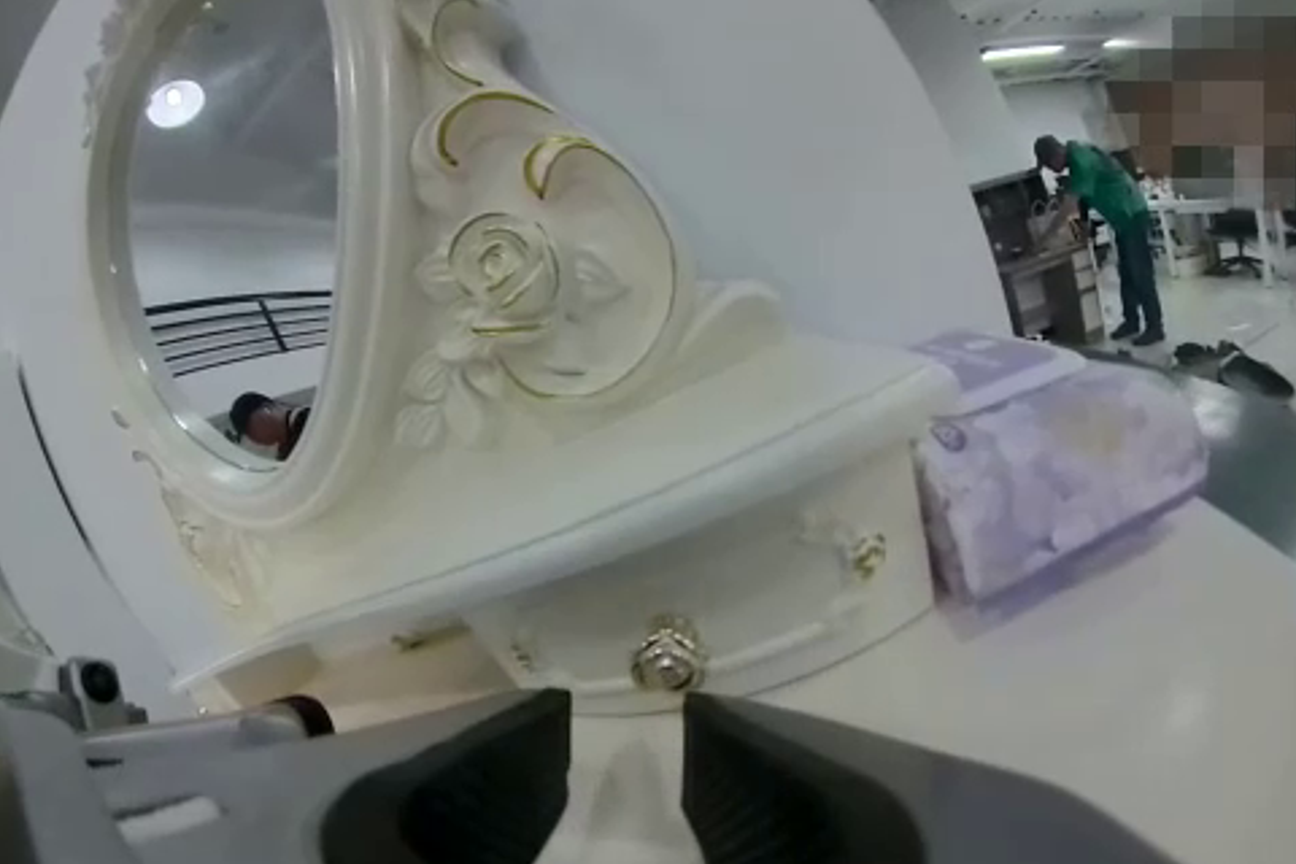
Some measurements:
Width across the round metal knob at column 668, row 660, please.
2 cm.
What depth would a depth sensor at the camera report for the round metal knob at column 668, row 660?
13 cm.
